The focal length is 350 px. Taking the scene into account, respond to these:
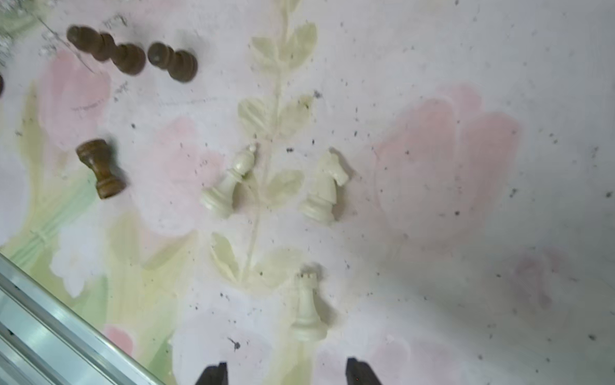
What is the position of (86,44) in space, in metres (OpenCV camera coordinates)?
(-0.111, -0.069, 0.164)

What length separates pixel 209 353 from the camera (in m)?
0.19

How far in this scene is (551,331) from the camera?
5.98 inches

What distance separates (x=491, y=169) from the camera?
155mm

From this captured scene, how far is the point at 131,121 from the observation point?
7.93 inches

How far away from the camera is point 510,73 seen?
0.15 metres

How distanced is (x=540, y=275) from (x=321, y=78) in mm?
124

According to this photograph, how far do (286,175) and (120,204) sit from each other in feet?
0.36

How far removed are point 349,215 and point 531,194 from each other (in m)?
0.07

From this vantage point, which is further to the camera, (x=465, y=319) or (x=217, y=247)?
(x=217, y=247)

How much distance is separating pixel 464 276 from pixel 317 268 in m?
0.07

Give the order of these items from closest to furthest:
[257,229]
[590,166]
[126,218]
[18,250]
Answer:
[590,166], [257,229], [126,218], [18,250]

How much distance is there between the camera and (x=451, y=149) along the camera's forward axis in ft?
0.52

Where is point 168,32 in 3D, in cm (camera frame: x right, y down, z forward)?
(-8.0, -8.6, 19.3)

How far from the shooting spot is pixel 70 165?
0.705 feet

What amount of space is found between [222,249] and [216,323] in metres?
0.04

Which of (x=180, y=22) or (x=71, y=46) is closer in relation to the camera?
(x=180, y=22)

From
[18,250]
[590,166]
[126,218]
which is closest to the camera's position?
[590,166]

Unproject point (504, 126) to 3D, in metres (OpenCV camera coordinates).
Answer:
(0.082, -0.026, 0.153)

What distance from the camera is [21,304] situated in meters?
0.23

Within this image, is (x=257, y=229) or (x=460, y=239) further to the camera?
(x=257, y=229)

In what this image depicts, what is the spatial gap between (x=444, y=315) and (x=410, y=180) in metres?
0.06

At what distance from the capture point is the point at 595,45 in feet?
0.47
